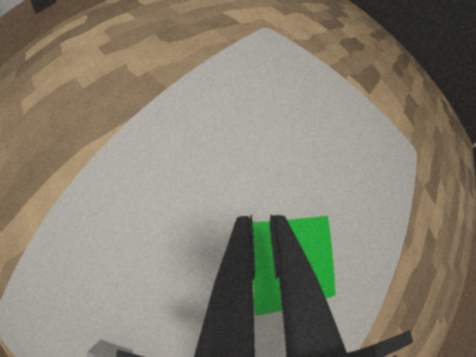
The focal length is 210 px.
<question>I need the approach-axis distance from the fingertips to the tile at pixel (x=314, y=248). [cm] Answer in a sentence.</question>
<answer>The approach depth from the fingertips to the tile at pixel (x=314, y=248) is about 2.8 centimetres.</answer>
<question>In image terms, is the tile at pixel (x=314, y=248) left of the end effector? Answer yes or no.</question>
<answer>No</answer>
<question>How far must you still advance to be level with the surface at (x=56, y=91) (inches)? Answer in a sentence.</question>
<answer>The axial distance from the jaws to the surface at (x=56, y=91) is 5.2 inches.</answer>
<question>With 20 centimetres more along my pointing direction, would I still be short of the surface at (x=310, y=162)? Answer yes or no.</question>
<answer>No</answer>
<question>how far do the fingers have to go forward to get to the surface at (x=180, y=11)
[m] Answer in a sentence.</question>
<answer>The surface at (x=180, y=11) lies ahead of the gripper tips, along the gripper axis, by 0.311 metres.</answer>
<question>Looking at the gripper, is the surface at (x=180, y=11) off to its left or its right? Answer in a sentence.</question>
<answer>In this image, the surface at (x=180, y=11) sits on the gripper's left.</answer>
